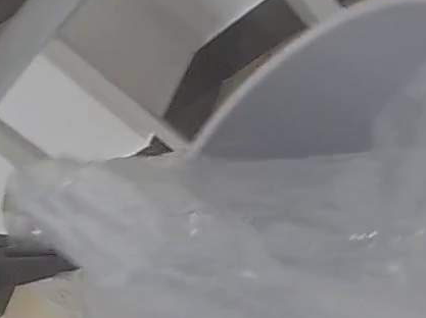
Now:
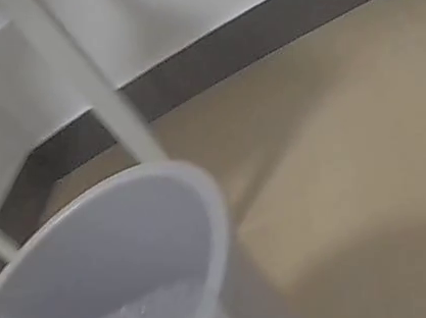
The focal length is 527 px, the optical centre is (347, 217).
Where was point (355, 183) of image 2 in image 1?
out of view
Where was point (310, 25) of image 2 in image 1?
out of view
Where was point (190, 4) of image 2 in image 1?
out of view
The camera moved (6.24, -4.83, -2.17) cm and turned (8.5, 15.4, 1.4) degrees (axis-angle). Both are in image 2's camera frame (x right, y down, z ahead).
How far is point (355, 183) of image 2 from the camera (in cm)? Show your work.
Same point in image 1: out of view, so can't triangulate
Depth by eye ≈ 59.8 cm
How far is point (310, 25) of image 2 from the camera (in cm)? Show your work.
Same point in image 1: out of view, so can't triangulate
Depth by eye ≈ 93.3 cm
